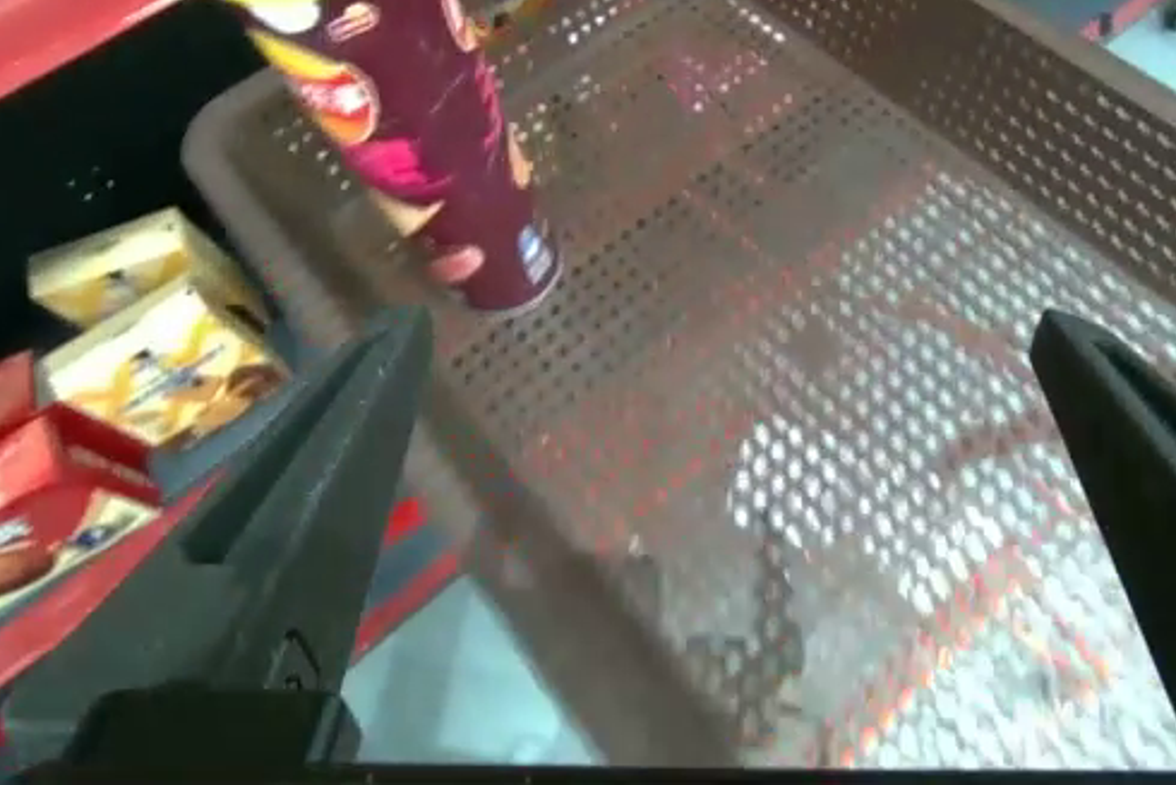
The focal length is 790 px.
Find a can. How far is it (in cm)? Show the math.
Position in the image: (411, 138)
Edge pixels: (329, 134), (469, 21)
Apparent size = √((469 − 329)² + (134 − 21)²) = 180 px
Physical size ≈ 6.6 cm
Distance = focal length × physical size ÷ apparent size = 790 × 6.6 ÷ 180 = 29.0 cm
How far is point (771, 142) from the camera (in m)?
0.467
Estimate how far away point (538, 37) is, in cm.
46.3
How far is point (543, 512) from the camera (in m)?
0.374
